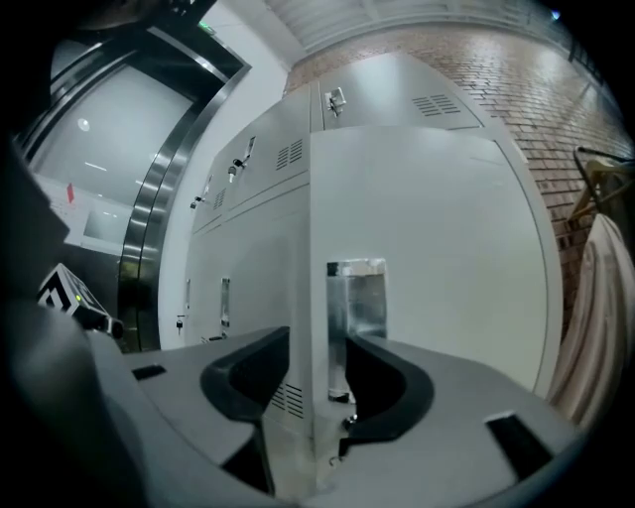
[request] Give an estimate of the distance between the surface at (280, 160) and the surface at (393, 188).
[reply] 0.24m
[request] How far does the chrome handle seen at (355, 299) lie from the point of view of this shot? (Use "absent" if it's out of view.)
[reply] 0.16m
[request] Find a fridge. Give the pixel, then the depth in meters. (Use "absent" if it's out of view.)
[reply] absent
